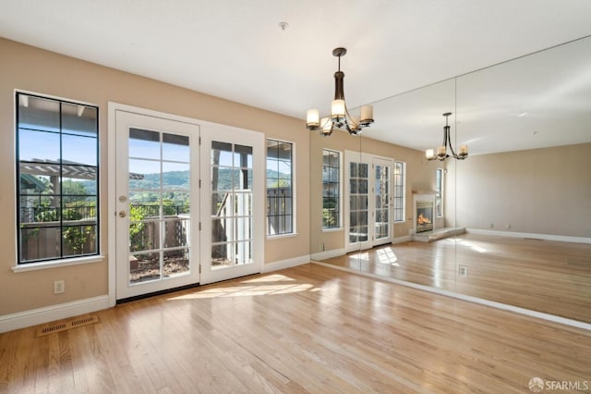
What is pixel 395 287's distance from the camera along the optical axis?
143 inches

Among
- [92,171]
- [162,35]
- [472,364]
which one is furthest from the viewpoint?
[92,171]

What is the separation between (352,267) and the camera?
443cm

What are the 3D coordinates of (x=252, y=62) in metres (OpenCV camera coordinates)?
(-0.47, -1.47, 2.84)

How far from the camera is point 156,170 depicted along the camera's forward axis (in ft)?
10.7

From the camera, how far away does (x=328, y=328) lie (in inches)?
95.9

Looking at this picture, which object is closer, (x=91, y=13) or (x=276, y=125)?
(x=91, y=13)

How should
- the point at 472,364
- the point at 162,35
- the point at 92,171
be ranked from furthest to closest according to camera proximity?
the point at 92,171, the point at 162,35, the point at 472,364

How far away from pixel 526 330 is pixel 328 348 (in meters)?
1.90

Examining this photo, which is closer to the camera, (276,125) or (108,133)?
(108,133)

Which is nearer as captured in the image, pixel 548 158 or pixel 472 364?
pixel 472 364

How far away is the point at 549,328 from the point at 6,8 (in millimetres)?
5395

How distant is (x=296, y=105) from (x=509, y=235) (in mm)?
3300

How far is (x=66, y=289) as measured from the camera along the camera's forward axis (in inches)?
105

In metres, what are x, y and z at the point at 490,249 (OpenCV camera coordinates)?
(2.32, 0.62, 3.08)

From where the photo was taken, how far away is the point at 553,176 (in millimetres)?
2754

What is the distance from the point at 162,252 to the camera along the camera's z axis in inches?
129

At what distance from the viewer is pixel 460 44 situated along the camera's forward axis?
8.19 feet

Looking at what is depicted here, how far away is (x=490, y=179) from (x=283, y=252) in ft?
10.4

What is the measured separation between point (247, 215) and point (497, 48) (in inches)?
142

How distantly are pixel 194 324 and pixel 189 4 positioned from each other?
2774 mm

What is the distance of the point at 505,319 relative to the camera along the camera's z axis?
2623 mm

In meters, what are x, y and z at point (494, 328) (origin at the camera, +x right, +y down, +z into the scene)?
(1.87, 1.24, 2.44)
